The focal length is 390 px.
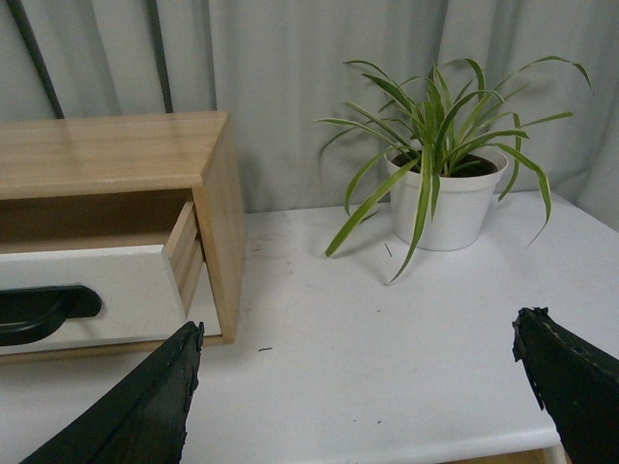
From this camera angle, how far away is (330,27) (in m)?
0.588

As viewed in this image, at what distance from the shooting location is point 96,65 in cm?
58.5

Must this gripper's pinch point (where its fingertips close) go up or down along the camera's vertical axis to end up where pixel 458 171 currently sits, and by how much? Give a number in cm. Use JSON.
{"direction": "up", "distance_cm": 12.7}

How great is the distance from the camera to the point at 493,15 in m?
0.588

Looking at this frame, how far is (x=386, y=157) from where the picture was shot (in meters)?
0.616

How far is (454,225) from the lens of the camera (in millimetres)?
587

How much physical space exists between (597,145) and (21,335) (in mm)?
896

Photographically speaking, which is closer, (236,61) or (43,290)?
(43,290)

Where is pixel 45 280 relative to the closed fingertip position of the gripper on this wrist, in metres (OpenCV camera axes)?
(-0.192, 0.008, 0.166)

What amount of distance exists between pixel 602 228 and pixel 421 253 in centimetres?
33.4

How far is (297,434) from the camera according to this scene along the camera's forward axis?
35.7cm

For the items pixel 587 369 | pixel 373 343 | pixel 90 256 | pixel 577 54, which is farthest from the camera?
pixel 577 54

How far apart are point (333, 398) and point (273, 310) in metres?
0.155

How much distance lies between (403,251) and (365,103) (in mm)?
259

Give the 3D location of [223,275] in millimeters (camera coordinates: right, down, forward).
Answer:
(-92, 41, 413)

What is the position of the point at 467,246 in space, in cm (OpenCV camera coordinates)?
(25.5, 1.5, 62.3)

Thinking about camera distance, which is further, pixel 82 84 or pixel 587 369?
pixel 82 84

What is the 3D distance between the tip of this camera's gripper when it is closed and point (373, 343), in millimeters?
373

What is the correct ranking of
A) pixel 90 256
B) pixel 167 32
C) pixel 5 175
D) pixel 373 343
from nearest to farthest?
pixel 90 256 < pixel 5 175 < pixel 373 343 < pixel 167 32

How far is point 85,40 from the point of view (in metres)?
0.566

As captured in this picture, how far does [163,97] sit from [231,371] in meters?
0.457

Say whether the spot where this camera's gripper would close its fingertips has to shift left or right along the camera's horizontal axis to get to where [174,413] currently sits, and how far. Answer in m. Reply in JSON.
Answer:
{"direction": "left", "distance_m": 0.038}

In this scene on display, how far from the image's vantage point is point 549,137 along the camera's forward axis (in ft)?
2.287

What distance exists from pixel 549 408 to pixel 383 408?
0.319m

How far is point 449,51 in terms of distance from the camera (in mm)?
606

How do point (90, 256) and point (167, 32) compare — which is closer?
point (90, 256)

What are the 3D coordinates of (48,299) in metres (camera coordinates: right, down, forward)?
(-0.185, 0.044, 0.271)
